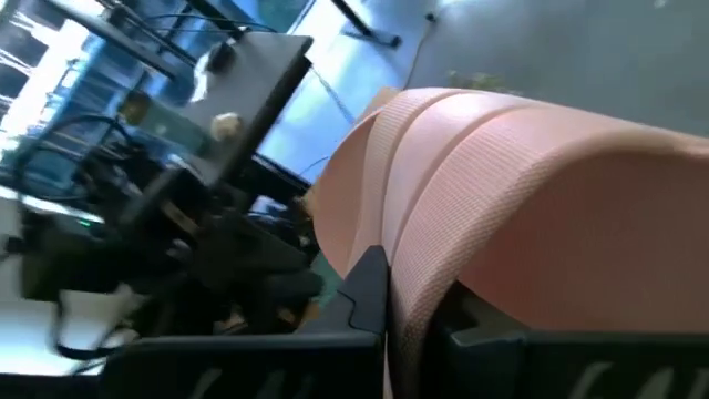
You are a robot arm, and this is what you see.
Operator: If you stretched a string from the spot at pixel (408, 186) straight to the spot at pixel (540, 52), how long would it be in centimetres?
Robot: 192.6 cm
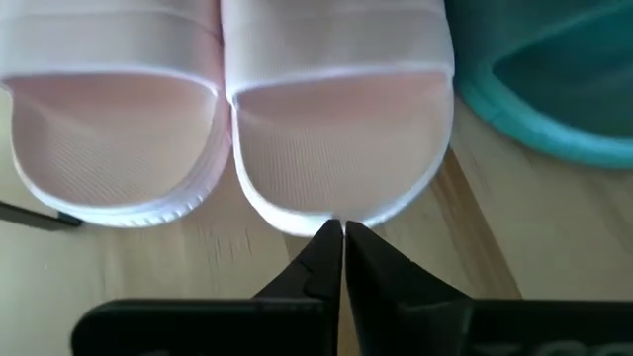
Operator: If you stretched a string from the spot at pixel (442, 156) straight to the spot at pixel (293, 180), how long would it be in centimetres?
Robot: 6.2 cm
